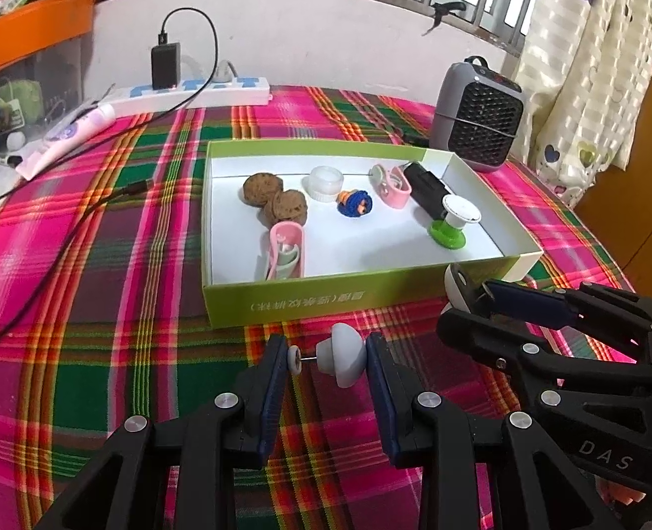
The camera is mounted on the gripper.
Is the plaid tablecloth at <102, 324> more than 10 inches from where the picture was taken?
no
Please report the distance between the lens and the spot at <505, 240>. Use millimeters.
Its depth is about 237 millimeters.
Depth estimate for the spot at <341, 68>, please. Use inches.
20.2 inches, roughly.
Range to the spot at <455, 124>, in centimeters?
Around 30.3 centimeters.
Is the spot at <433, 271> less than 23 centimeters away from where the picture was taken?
yes
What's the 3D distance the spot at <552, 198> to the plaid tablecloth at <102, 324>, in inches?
~21.9 inches
